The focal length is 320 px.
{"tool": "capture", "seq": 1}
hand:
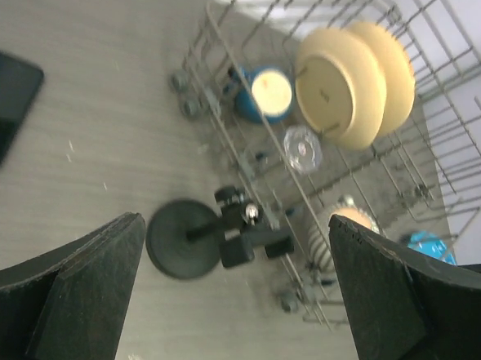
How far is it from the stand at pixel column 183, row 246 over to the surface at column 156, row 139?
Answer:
Around 16.2 cm.
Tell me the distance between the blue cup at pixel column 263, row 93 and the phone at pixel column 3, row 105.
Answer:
Around 32.1 cm.
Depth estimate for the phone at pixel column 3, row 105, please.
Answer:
Around 37.6 cm.
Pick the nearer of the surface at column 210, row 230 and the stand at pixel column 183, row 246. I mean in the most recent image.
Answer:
The surface at column 210, row 230.
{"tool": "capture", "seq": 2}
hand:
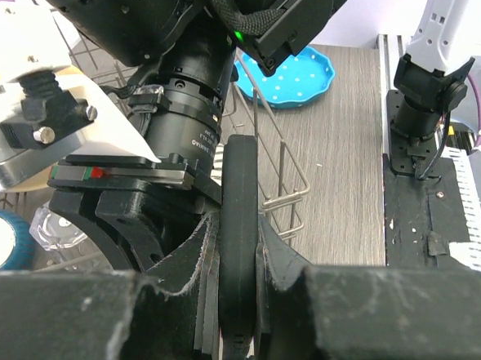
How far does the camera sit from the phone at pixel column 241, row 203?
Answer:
Around 10.8 cm.
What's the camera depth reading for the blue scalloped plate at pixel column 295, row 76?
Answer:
Around 63.0 cm.
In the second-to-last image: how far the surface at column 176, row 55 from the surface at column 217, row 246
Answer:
Around 32.0 cm.
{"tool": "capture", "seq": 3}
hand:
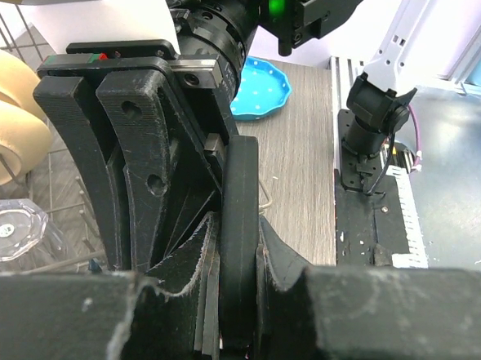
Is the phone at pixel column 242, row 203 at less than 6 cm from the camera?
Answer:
No.
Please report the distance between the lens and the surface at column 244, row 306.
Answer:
Around 9.3 cm.
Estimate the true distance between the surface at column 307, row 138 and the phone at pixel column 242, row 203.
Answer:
Around 49.9 cm.
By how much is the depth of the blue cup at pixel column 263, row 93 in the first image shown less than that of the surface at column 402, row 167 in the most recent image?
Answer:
11.2 cm.
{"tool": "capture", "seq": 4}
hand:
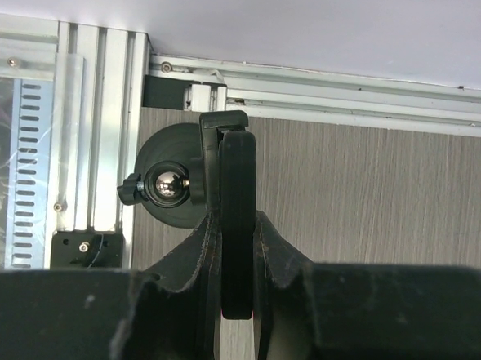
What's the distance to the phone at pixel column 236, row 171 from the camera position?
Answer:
Around 11.6 cm.
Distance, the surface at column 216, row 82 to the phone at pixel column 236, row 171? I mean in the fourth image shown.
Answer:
Around 28.5 cm.
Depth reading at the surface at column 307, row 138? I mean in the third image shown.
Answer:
Around 58.5 cm.
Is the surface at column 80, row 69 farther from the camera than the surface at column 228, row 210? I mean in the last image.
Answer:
Yes.
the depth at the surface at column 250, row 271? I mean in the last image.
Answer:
Around 11.8 cm.
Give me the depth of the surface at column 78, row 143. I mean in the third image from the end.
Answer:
Around 12.0 cm.
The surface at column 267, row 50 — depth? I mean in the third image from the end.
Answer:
Around 19.1 cm.
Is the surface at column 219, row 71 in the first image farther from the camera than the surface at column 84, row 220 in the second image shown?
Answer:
Yes.
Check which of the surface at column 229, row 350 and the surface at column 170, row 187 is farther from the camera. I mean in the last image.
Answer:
The surface at column 229, row 350.
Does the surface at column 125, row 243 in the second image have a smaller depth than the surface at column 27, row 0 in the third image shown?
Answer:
No.
